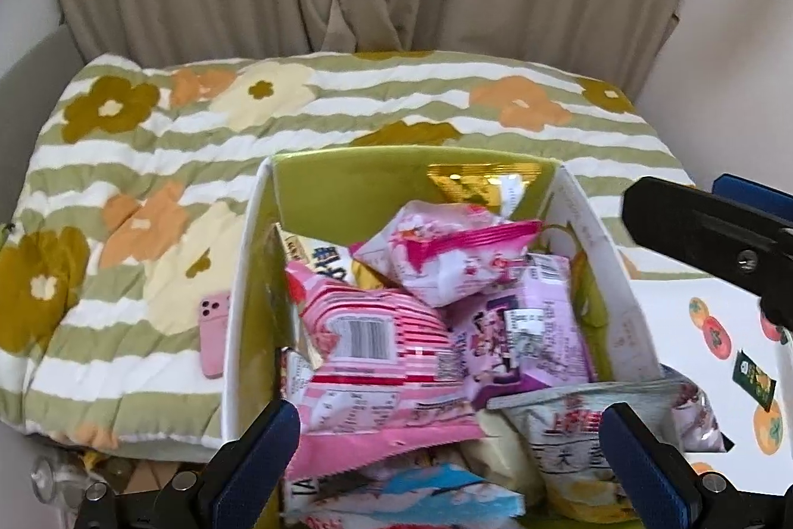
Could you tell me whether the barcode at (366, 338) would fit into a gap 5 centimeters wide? yes
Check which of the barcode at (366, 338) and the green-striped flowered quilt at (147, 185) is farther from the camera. green-striped flowered quilt
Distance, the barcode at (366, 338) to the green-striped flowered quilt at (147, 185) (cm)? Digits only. 79.3
